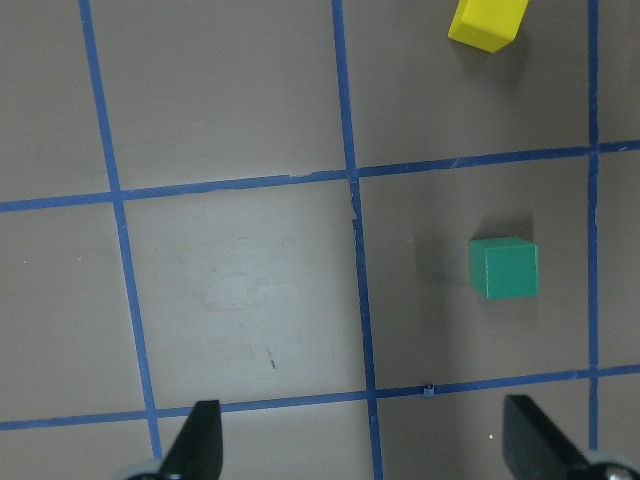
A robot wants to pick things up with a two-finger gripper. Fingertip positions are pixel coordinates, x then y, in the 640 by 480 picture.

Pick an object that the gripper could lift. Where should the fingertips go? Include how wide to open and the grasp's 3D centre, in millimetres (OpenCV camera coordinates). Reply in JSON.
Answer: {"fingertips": [[483, 301], [518, 230]], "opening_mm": 78, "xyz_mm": [176, 24, 460]}

